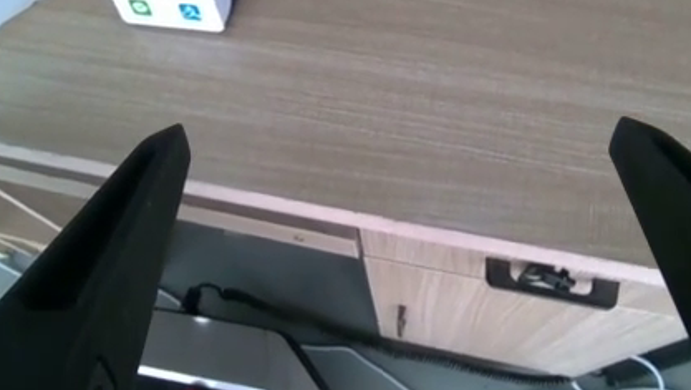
(1) Estimate the camera's range to point 305,301.
Solution: 107.6 cm
(2) distance camera point 265,4
Solution: 48.5 cm
(3) Give an estimate of the distance between point 4,224 and point 305,301.
Solution: 61.3 cm
(4) dist point 600,326 to point 265,4?
Solution: 49.0 cm
(5) How far from the camera would you say point 600,326 is?
Solution: 60.3 cm
(6) Less than 200 cm from the camera: is that where point 173,277 is? Answer yes or no.
Solution: yes
(7) How far does point 4,224 lie from the point of view of this shot?
Solution: 108.1 cm
